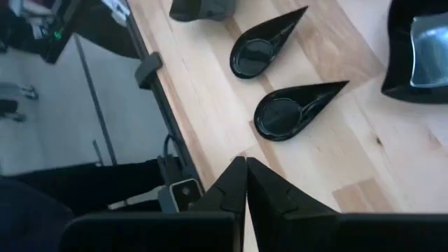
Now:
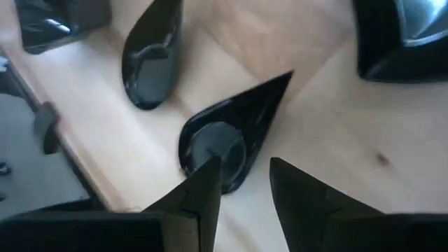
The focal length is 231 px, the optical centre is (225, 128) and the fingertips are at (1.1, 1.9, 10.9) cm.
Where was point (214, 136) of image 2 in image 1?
[282, 106]
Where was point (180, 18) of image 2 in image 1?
[291, 31]
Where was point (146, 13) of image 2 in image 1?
[266, 22]
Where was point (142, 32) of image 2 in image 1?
[257, 31]
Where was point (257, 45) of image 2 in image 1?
[329, 60]
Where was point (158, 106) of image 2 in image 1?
[250, 78]
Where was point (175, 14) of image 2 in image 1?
[288, 26]
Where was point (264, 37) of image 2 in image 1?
[335, 57]
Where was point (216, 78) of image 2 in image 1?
[295, 72]
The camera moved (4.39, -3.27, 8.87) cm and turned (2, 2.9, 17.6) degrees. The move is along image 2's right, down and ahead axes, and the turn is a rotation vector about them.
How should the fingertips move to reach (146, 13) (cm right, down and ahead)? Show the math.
Same point in image 1: (266, 22)
Lens distortion: small
With the camera's turn undone = (266, 22) rotated by (-2, -2.9, -17.6) degrees = (222, 26)
Disparity in x = 222 - 146 = 76 px
Pixels from centre = 222 - 225 = -3 px
Depth = (focal length × move right - pixels from centre × move ahead) / disparity = (231 × 4.39 - (-3) × 8.87) / 76 = (1014.09 - (-26.61)) / 76 = 1040.7 / 76 = 13.7 cm
Right of the camera = (x - centre x) × depth / focal length = (146 - 225) × 13.7 / 231 = -4.7 cm
Down from the camera = (y - centre y) × depth / focal length = (13 - 128) × 13.7 / 231 = -6.8 cm
From the fingertips = (right, down, depth) - fingertips = (-4.7, -6.8, 13.7) - (1.1, 1.9, 10.9) = (-5.8, -8.7, 2.8) cm
Is that point where the fingertips would close? no
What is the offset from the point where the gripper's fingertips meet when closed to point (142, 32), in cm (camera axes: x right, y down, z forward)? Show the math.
Same point in image 1: (257, 31)
Lens distortion: small
With the camera's turn undone = (257, 31) rotated by (-2, -2.9, -17.6) degrees = (216, 37)
Disparity in x = 216 - 142 = 74 px
Pixels from centre = 216 - 225 = -9 px
Depth = (focal length × move right - pixels from centre × move ahead) / disparity = (231 × 4.39 - (-9) × 8.87) / 74 = (1014.09 - (-79.83)) / 74 = 1093.92 / 74 = 14.8 cm
Right of the camera = (x - centre x) × depth / focal length = (142 - 225) × 14.8 / 231 = -5.3 cm
Down from the camera = (y - centre y) × depth / focal length = (32 - 128) × 14.8 / 231 = -6.2 cm
From the fingertips = (right, down, depth) - fingertips = (-5.3, -6.2, 14.8) - (1.1, 1.9, 10.9) = (-6.4, -8.1, 3.9) cm
Is that point where the fingertips would close? no
